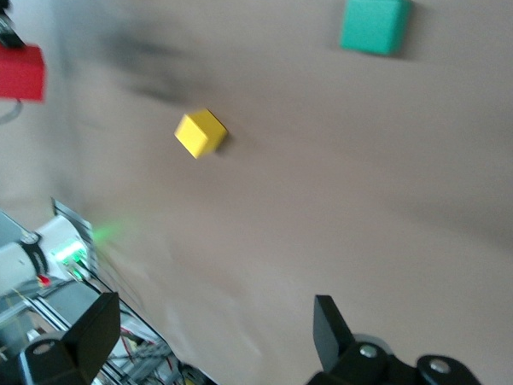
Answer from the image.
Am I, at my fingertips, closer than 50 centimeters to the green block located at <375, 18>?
Yes.
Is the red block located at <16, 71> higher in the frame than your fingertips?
Yes.
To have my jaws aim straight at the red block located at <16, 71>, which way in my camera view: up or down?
up
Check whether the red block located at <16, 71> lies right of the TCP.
No.
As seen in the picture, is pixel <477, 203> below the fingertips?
No.
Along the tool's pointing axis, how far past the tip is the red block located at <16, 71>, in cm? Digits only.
25.9
